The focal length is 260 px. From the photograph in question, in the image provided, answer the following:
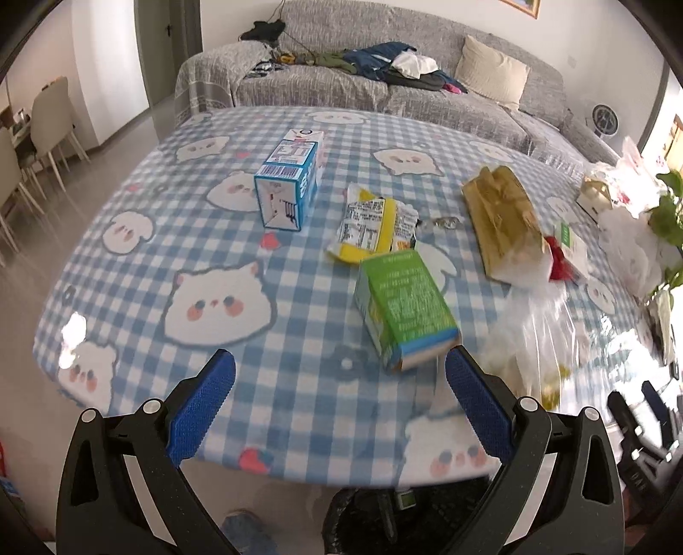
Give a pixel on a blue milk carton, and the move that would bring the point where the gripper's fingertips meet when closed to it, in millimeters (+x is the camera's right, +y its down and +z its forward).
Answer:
(287,178), offset (-44, -121, 78)

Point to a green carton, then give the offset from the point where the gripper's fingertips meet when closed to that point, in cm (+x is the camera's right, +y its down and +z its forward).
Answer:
(404, 308), offset (4.1, -1.7, 3.2)

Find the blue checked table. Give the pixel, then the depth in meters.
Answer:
[141,265], 0.223 meters

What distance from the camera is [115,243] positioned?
0.237 metres

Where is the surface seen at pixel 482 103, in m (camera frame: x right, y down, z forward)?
(0.690, -0.850, 0.912)

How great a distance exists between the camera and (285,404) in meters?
0.169

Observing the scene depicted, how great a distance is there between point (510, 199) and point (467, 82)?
54.22 inches

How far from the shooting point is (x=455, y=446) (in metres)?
0.155

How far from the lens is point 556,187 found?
413 millimetres

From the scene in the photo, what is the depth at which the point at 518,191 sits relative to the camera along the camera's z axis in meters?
0.221

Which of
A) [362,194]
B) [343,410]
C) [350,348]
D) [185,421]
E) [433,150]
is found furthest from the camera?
[433,150]

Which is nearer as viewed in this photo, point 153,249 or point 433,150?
point 153,249

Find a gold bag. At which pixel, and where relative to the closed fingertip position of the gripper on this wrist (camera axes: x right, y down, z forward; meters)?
[502, 222], offset (0.184, -0.100, 0.120)

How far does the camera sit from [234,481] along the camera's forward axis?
0.451 meters

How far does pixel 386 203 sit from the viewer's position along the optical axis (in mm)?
255

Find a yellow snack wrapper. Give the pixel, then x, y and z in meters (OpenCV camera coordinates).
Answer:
(372, 224), at (0.032, -0.054, 0.250)

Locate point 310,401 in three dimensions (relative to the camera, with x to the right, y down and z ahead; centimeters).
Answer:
(-2.0, 8.6, 17.2)

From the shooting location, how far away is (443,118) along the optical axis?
0.840m

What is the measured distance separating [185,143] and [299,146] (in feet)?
0.981

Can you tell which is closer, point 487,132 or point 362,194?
point 362,194

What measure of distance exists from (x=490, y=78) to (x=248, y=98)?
127.2 centimetres

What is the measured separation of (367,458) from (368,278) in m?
0.126
